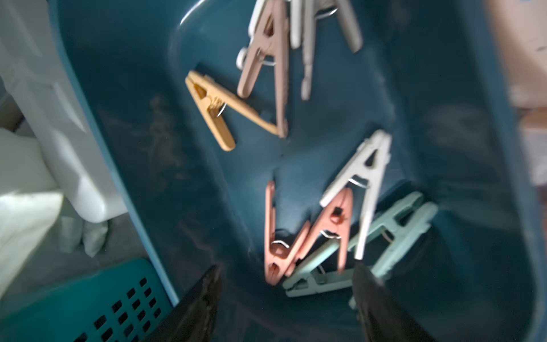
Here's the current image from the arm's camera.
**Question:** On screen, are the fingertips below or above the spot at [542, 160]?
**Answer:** below

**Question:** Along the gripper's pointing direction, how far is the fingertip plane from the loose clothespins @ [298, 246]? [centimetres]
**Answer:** 3.9

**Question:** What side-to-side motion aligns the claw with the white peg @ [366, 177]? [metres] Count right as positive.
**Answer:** +0.050

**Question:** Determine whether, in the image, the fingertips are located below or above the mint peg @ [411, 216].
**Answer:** below

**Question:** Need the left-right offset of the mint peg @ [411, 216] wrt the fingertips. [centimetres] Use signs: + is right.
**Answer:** +7.8

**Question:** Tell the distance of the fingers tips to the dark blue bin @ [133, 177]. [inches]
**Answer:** 3.8

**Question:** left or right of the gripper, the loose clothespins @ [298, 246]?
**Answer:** right

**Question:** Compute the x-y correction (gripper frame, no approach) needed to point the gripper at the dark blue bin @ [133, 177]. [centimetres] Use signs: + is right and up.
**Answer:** -8.4, +3.5

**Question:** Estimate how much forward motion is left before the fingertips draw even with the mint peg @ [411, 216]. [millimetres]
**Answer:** 31

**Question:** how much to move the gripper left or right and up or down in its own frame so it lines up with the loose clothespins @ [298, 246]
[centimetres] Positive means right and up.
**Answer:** +1.1, -2.4

